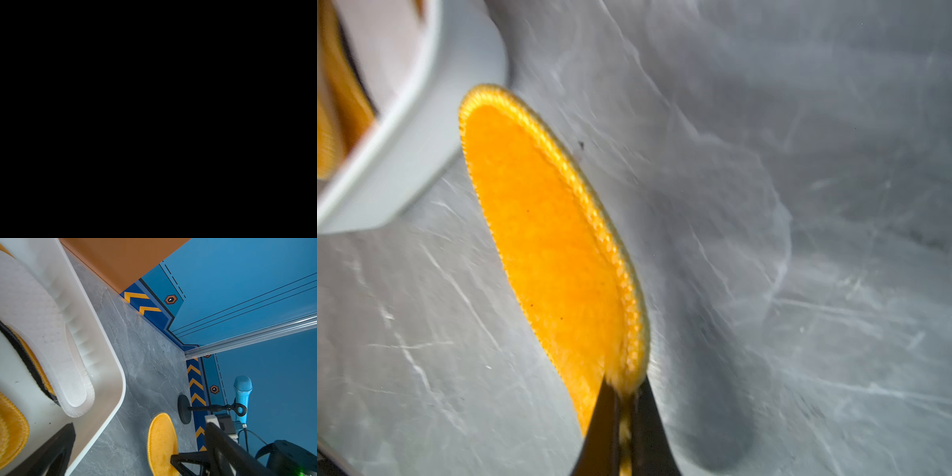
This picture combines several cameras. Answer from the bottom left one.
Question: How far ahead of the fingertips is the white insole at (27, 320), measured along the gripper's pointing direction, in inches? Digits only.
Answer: 4.6

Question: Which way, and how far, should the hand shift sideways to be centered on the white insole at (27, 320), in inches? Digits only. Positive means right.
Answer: -6.0

